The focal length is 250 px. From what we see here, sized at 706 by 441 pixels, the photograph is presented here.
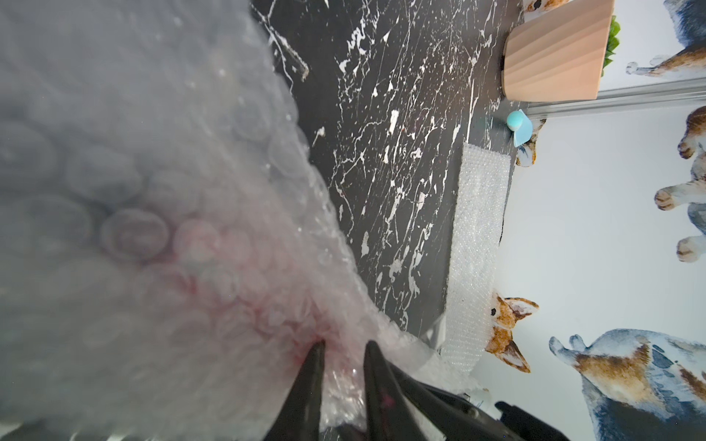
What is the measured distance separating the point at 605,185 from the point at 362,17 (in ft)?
2.345

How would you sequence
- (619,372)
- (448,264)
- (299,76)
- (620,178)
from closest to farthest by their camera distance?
(299,76)
(448,264)
(619,372)
(620,178)

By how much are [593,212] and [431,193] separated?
54.9cm

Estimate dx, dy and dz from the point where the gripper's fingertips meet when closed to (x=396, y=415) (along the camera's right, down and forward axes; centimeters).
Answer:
(1.3, -0.2, -3.2)

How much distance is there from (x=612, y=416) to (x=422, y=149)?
61.9 centimetres

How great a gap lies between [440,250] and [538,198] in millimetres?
497

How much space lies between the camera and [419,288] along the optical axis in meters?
0.292

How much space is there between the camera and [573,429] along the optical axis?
0.477 meters

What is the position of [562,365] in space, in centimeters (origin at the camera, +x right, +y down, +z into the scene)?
(45.4, 29.3, 51.4)

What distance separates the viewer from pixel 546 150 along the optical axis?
66.1 centimetres

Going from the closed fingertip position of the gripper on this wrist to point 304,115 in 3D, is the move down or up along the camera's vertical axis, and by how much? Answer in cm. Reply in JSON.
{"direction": "up", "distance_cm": 10.4}

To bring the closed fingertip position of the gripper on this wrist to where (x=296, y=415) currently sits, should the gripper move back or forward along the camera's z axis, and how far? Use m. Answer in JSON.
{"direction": "back", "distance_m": 0.033}

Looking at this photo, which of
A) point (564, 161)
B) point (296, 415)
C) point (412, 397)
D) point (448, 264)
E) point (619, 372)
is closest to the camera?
point (296, 415)

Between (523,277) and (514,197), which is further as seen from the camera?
(514,197)

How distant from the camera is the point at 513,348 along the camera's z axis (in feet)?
1.869

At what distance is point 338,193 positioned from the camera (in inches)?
6.74

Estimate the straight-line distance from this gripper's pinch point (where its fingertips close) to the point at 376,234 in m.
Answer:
0.125

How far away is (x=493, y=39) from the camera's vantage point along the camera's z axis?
1.198 ft

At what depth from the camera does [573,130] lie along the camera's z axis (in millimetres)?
641

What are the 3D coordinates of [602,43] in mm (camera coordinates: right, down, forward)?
(333, -209, 319)

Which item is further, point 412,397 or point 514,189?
point 514,189

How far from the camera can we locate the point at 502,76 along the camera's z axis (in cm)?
41.8

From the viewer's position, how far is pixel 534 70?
0.380m

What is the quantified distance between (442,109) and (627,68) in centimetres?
61.1

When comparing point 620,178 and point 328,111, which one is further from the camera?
point 620,178

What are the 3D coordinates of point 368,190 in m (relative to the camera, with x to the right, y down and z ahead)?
(0.018, -0.018, 0.195)

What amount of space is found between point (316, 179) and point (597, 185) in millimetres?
740
